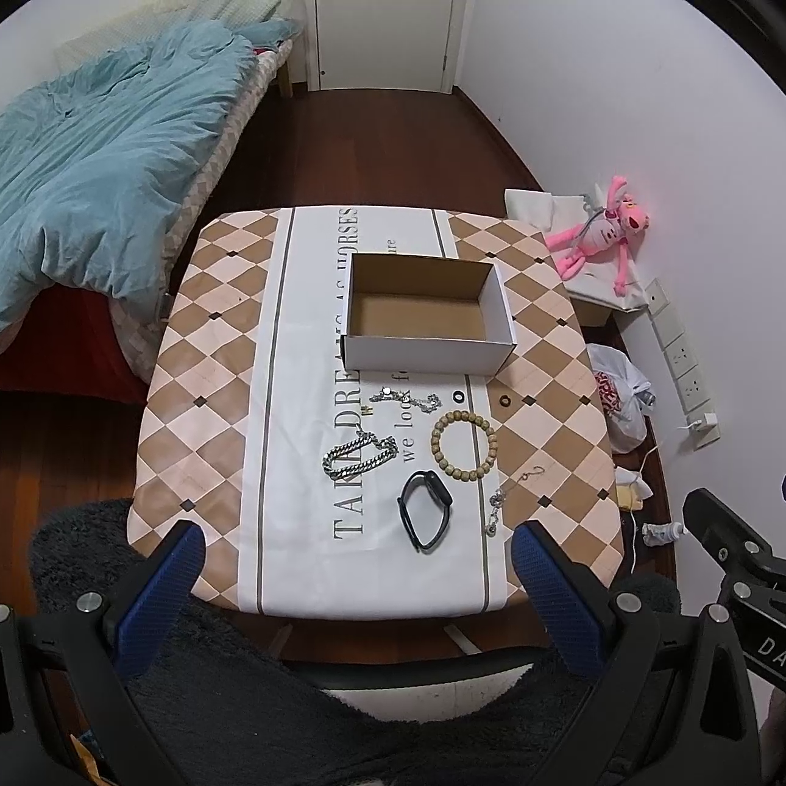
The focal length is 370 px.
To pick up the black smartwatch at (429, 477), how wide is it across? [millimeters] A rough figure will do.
53

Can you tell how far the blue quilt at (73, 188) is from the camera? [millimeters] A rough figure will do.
354

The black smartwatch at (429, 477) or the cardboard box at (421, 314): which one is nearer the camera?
black smartwatch

